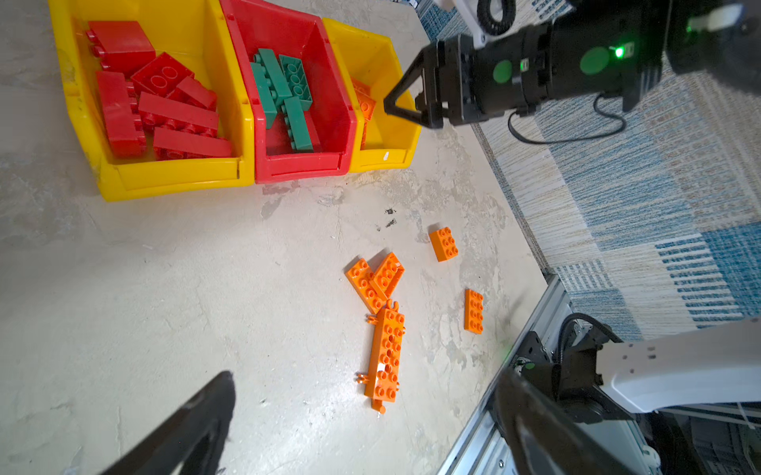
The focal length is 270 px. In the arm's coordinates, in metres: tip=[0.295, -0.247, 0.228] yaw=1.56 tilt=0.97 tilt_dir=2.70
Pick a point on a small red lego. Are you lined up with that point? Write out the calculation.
Small red lego: pixel (123, 122)
Spot straight below the gripper: (249, 358)
Error right in the image ~ -0.138 m
Error up in the image ~ 0.179 m
Image right, in the arm's axes = (cos(yaw), sin(yaw)) = (cos(1.56), sin(1.56)) = (0.011, 1.000)
Image up, in the arm's axes = (-sin(yaw), cos(yaw)) = (-1.000, 0.011)
Move = error right * image right + error up * image up = -0.138 * (0.011, 1.000) + 0.179 * (-1.000, 0.011) = (-0.181, -0.136) m
Target = tip + move = (0.295, -0.247) + (-0.181, -0.136) = (0.114, -0.383) m
Distance to move = sqrt((-0.181)**2 + (-0.136)**2) = 0.226 m
Lined up (within 0.02 m)? 0.226 >= 0.02, so no
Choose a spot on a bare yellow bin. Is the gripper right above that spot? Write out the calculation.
Bare yellow bin: pixel (183, 25)
Spot straight below the gripper: (249, 358)
Error right in the image ~ -0.118 m
Error up in the image ~ 0.300 m
Image right, in the arm's axes = (cos(yaw), sin(yaw)) = (cos(1.56), sin(1.56)) = (0.011, 1.000)
Image up, in the arm's axes = (-sin(yaw), cos(yaw)) = (-1.000, 0.011)
Move = error right * image right + error up * image up = -0.118 * (0.011, 1.000) + 0.300 * (-1.000, 0.011) = (-0.301, -0.115) m
Target = tip + move = (0.295, -0.247) + (-0.301, -0.115) = (-0.006, -0.362) m
Distance to move = sqrt((-0.301)**2 + (-0.115)**2) = 0.322 m
Lined up (within 0.02 m)? 0.322 >= 0.02, so no
